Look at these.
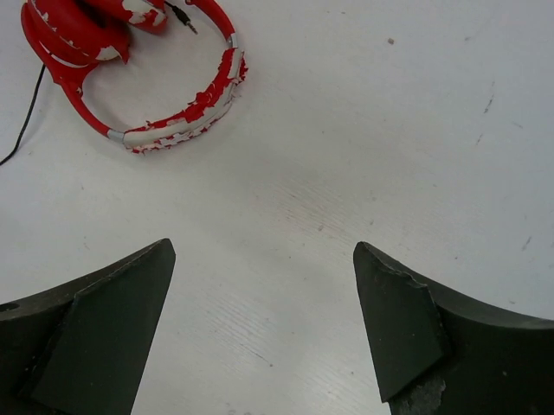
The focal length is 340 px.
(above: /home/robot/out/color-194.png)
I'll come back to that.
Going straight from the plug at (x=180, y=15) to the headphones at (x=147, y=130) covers 13.3 centimetres.
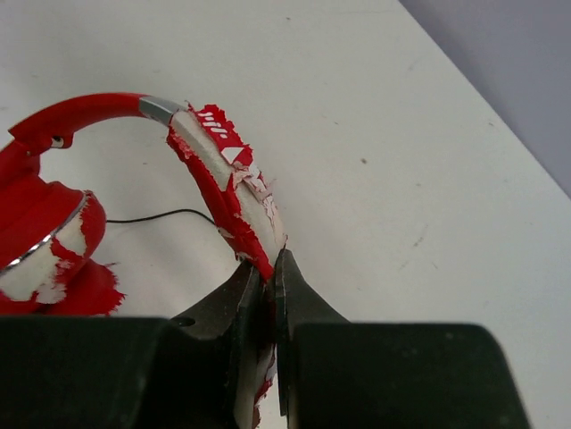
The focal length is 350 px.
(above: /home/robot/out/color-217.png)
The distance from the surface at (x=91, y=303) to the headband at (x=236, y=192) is 10.4 centimetres.
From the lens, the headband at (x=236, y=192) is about 11.2 centimetres away.
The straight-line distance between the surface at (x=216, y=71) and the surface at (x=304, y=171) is 15.3 centimetres.
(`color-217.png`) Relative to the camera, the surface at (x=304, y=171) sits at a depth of 38.6 centimetres.
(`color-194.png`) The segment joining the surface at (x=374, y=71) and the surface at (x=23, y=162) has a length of 35.9 centimetres.
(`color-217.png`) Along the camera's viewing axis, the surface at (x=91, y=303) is 16.3 centimetres out.
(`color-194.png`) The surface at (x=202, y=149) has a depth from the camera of 32.8 centimetres.
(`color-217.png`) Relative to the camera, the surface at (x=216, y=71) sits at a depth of 39.6 centimetres.
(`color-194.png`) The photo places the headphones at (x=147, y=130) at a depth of 29.6 centimetres.
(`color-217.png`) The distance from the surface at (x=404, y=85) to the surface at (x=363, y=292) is 26.9 centimetres.
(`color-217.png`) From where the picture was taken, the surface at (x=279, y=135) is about 39.1 centimetres away.
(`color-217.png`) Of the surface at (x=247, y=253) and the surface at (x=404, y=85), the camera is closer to the surface at (x=247, y=253).
